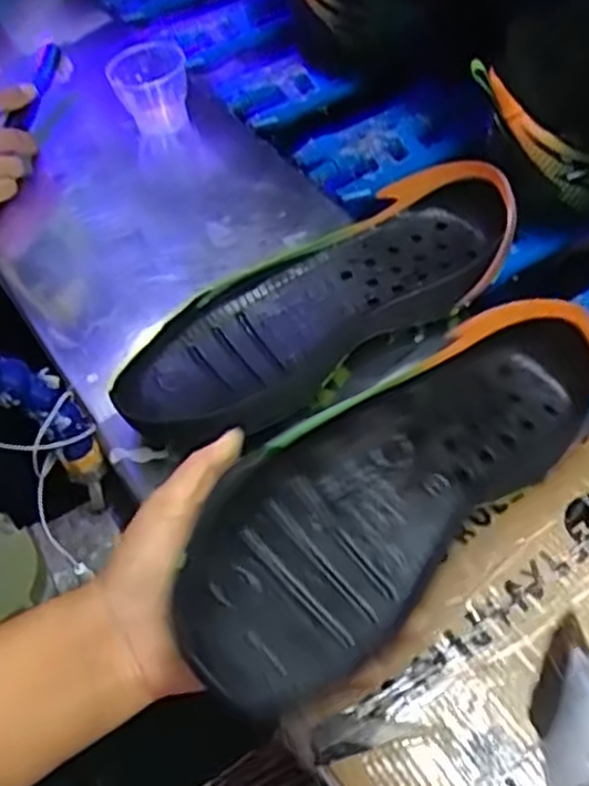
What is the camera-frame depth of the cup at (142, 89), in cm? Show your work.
Opposite edges: (152, 39), (152, 138)
True span across the view: about 8.1 cm
Span in pixels = 138 - 39 = 99 px
Focal length: about 800 px
Distance from the camera = focal length * true span / span in pixels = 800 * 8.1 / 99 = 65.5 cm
